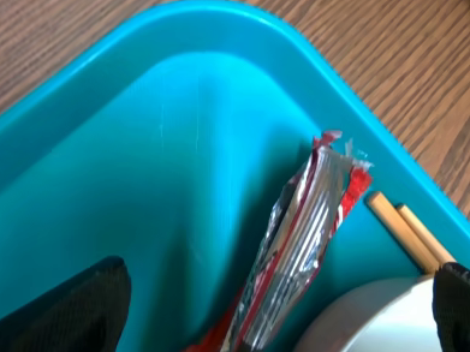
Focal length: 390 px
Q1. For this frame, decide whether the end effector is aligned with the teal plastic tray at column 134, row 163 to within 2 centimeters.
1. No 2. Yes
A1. 1. No

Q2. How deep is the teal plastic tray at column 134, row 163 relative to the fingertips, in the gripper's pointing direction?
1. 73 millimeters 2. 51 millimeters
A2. 2. 51 millimeters

